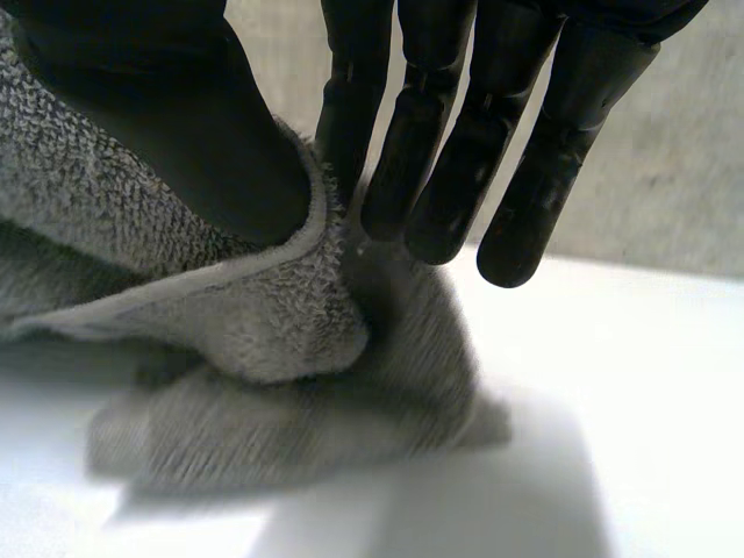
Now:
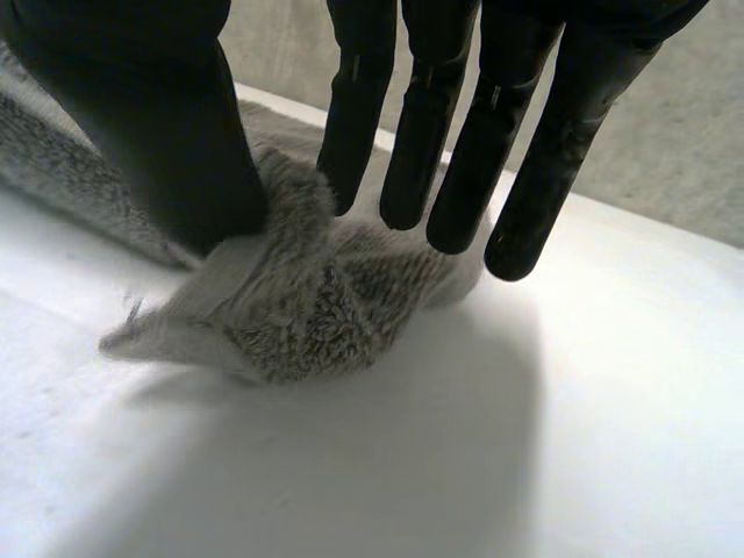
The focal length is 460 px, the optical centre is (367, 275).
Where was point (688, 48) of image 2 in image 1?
[736, 117]
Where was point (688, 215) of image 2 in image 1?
out of view
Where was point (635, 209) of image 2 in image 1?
[722, 275]
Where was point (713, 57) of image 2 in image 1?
out of view
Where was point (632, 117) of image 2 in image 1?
[695, 189]
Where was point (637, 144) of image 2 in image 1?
[707, 213]
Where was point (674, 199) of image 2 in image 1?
out of view
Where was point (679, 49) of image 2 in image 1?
[726, 120]
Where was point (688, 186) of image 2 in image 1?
out of view
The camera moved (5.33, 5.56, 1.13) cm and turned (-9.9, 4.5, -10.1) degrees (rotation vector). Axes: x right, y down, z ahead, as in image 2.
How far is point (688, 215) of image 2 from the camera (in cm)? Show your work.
Same point in image 1: out of view, so can't triangulate
Depth ≈ 55.1 cm
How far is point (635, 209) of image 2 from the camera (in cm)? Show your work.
Same point in image 1: (722, 275)
Lens distortion: small
Without the rotation = (722, 275) rotated by (9.9, -4.5, 10.1) degrees = (670, 254)
Disparity in y = 254 − 209 = 45 px
Pixels from centre = 254 − 275 = -21 px
Depth = (focal length × move down − pixels from centre × move ahead) / disparity = (460 × 5.56 − (-21) × 1.13) / 45 = (2557.6 − (-23.73)) / 45 = 2581.33 / 45 = 57.4 cm
